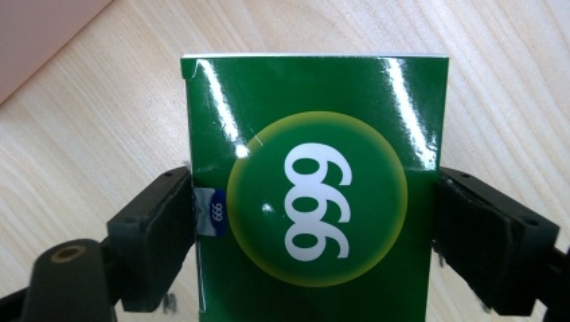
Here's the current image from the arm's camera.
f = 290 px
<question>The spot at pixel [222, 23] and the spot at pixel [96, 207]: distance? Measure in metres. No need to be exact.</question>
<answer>0.13 metres</answer>
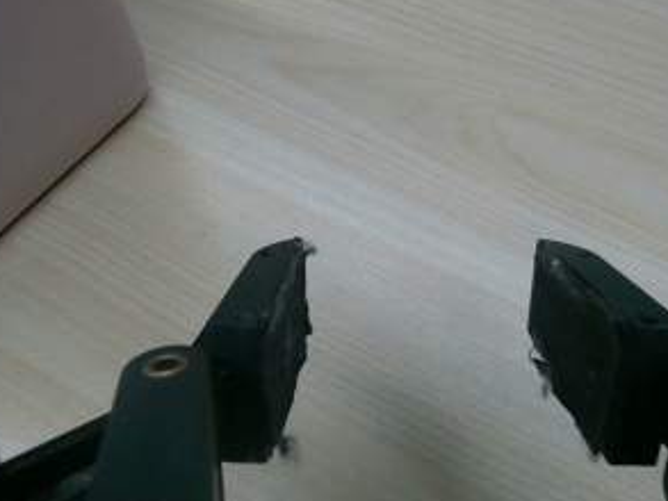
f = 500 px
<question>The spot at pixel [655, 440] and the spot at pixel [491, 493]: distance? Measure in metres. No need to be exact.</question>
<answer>0.06 metres</answer>
